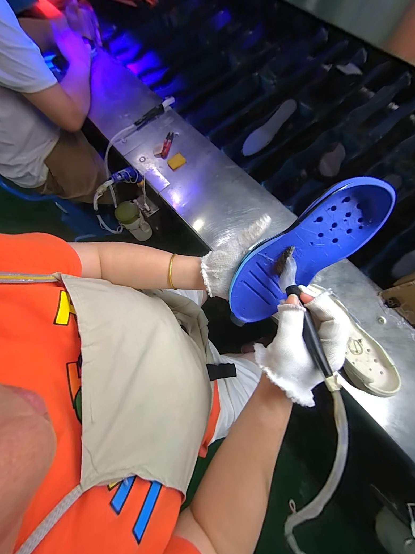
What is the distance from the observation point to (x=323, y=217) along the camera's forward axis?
0.811 feet

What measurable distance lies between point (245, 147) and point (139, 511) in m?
0.829

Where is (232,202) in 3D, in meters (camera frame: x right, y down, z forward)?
(0.071, -0.216, 0.586)

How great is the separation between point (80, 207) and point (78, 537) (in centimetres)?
129.9

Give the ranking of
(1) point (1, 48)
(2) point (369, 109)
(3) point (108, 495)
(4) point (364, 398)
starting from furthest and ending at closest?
(2) point (369, 109) → (1) point (1, 48) → (4) point (364, 398) → (3) point (108, 495)

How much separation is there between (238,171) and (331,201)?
44.3cm

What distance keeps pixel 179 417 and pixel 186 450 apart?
0.034 metres

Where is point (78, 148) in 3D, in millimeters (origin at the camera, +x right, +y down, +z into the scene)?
(-498, -495, 778)

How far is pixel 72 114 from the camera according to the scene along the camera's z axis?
0.630m

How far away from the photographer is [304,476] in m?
1.013

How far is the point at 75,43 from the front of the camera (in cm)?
68.6

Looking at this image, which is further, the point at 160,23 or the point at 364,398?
the point at 160,23

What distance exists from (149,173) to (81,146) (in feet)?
1.271

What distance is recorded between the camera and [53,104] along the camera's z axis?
59.2 cm

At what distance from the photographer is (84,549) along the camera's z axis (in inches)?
4.86

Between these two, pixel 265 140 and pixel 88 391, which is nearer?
pixel 88 391

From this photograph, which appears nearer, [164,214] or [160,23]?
[164,214]

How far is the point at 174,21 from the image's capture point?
3.133ft

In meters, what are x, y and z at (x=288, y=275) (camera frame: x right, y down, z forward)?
(0.103, -0.002, 0.256)

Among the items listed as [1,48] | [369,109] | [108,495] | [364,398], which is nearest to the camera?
[108,495]

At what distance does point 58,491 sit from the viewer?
0.129m

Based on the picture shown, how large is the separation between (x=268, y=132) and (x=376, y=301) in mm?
600

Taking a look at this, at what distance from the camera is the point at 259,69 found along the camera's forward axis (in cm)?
79.8
